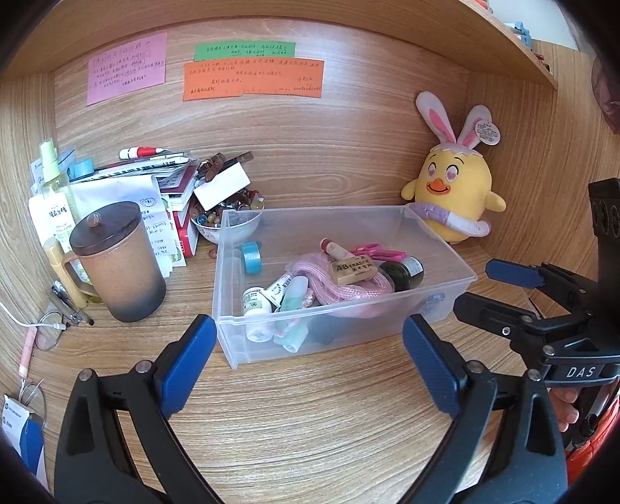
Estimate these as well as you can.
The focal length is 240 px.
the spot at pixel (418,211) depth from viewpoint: 356 mm
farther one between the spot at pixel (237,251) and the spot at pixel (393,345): The spot at pixel (237,251)
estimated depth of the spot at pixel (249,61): 251 mm
